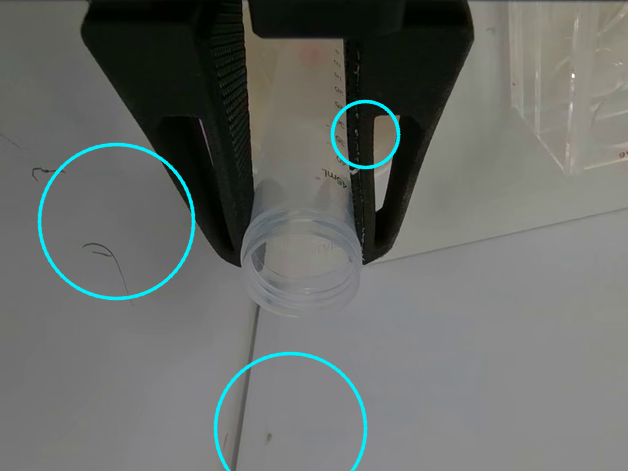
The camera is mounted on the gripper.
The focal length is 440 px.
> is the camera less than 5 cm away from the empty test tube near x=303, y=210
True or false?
false
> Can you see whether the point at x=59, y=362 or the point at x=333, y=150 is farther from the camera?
the point at x=59, y=362
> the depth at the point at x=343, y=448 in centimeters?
23.6 cm
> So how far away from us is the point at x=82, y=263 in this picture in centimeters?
17.7 cm
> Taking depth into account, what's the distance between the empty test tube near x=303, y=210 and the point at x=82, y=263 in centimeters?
11.2 cm
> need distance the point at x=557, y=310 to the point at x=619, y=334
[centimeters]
3.3 cm
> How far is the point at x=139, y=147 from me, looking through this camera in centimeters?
23.6 cm
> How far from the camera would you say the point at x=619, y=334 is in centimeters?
22.8 cm
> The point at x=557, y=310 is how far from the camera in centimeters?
25.1 cm
